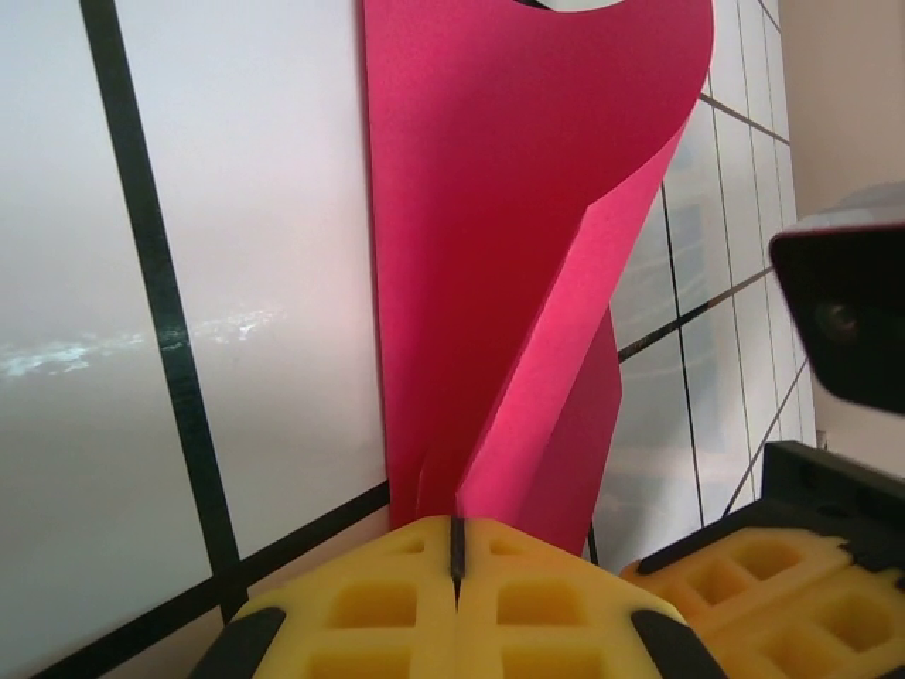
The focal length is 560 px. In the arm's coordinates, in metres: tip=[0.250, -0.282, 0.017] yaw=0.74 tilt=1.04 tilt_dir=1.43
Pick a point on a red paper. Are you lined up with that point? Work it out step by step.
Red paper: at (509, 212)
Where the gripper would land, going straight down: (410, 537)
Gap right in the image ≈ 0.010 m
Gap up in the image ≈ 0.060 m
Image right, in the arm's axes = (cos(yaw), sin(yaw)) = (cos(0.74), sin(0.74)) = (0.738, 0.674)
Image up, in the arm's axes = (-sin(yaw), cos(yaw)) = (-0.674, 0.738)
Move = gap right * image right + gap up * image up = 0.010 * (0.738, 0.674) + 0.060 * (-0.674, 0.738) = (-0.033, 0.051) m
Target = tip + move = (0.250, -0.282) + (-0.033, 0.051) = (0.217, -0.231) m
Distance to move = sqrt((-0.033)^2 + 0.051^2) = 0.061 m
Lined up (within 0.02 m)? 0.061 >= 0.02, so no
